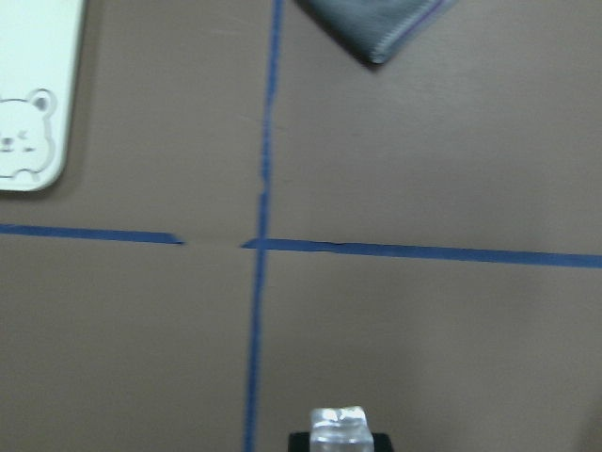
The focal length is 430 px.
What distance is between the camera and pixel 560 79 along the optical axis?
363 millimetres

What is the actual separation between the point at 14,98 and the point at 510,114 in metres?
0.491

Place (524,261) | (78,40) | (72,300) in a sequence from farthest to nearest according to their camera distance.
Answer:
(78,40)
(72,300)
(524,261)

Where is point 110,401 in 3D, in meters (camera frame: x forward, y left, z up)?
(0.397, 0.175, -0.162)

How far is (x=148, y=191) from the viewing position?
1.370 feet

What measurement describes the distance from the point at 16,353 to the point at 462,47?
0.505 m

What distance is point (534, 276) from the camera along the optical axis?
1.136 feet

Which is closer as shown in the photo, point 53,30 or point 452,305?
point 452,305

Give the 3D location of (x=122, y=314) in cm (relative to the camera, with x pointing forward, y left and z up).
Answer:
(40.6, 16.7, -8.3)

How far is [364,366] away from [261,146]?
0.214 m

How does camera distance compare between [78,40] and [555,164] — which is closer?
[555,164]

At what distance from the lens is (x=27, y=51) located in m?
0.464

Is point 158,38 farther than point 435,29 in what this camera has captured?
Yes

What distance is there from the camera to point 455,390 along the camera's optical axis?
1.134 ft

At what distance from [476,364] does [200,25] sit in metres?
0.400

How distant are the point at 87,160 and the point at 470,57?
1.230ft

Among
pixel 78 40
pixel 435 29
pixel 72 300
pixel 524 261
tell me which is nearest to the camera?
pixel 524 261

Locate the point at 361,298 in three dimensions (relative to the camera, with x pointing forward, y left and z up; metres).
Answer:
(0.368, -0.050, -0.063)

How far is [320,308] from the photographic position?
37.4 centimetres

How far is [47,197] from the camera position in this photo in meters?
0.437

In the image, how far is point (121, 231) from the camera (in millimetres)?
417

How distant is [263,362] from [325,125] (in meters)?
0.216

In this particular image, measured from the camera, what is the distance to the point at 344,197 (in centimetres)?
38.2
